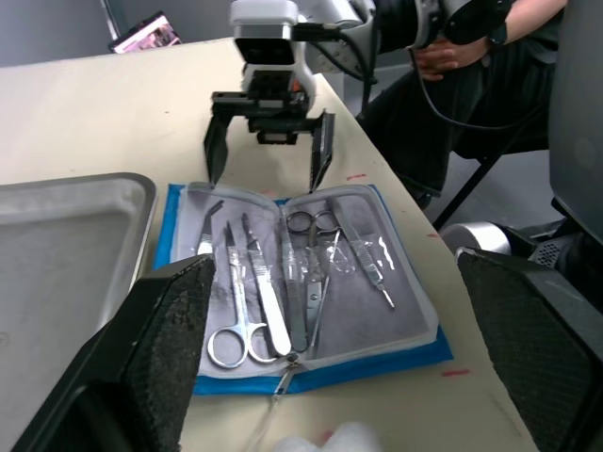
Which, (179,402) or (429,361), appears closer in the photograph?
(179,402)

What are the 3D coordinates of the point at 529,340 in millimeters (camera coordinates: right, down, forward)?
(44, 23, 71)

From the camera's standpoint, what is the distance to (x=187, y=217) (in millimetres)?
284

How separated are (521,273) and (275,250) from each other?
0.719ft

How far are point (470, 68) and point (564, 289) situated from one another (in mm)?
823

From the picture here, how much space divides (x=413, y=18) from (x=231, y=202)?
0.717 feet

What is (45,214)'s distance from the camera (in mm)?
337

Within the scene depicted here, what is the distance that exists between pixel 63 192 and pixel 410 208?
0.310m

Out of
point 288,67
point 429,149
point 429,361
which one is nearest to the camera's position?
point 429,361

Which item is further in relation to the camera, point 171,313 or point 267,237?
point 267,237

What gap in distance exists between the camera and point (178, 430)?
0.072m

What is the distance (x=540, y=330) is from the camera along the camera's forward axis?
0.223ft

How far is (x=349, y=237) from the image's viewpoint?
0.289 meters

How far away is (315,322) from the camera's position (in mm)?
237

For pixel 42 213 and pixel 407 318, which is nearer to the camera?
pixel 407 318

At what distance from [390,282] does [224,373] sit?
0.122 meters

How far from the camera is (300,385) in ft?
0.690

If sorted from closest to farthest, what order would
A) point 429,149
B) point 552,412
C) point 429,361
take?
point 552,412 < point 429,361 < point 429,149

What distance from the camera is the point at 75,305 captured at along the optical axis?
10.35 inches

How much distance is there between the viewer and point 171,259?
0.830ft

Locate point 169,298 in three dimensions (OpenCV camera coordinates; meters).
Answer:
(-0.025, 0.014, 0.070)

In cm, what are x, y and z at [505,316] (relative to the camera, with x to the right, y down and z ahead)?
(4.4, 2.0, 8.0)

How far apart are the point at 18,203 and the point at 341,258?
299 millimetres
